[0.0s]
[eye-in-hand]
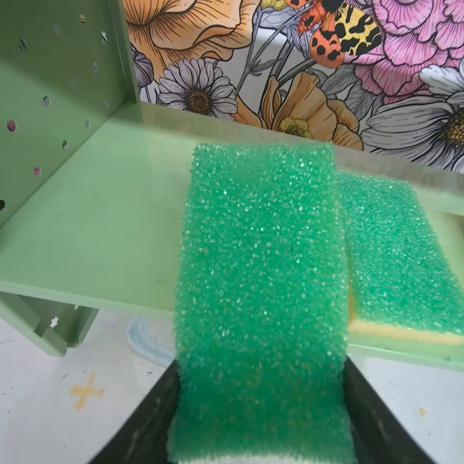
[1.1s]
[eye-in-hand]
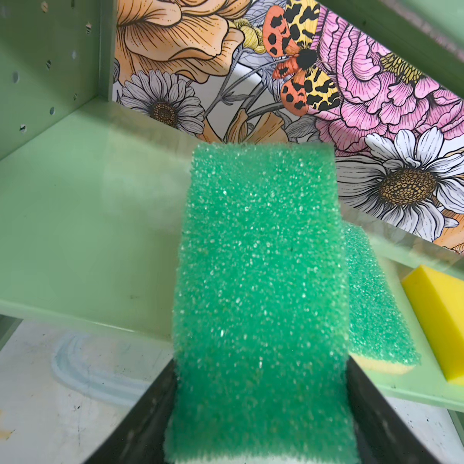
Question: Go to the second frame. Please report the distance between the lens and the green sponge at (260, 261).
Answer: 9.0 centimetres.

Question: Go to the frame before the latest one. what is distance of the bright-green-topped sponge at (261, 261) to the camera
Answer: Somewhere near 9.0 centimetres.

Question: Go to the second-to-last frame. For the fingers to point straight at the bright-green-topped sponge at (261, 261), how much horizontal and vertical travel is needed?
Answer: Shift 0.1 centimetres to the right and 3.6 centimetres up.

